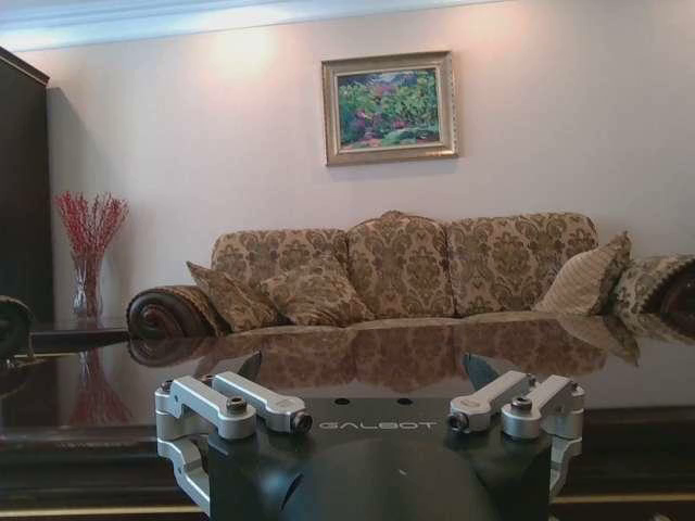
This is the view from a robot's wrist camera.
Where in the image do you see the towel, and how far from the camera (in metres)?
I can't find the towel in this picture.
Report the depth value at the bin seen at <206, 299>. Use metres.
I can't spot any bin.
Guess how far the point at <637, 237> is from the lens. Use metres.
It's roughly 2.28 meters from the lens.
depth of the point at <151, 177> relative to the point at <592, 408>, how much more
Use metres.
The gap is 2.11 meters.
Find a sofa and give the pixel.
<402, 271>
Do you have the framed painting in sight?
Yep.
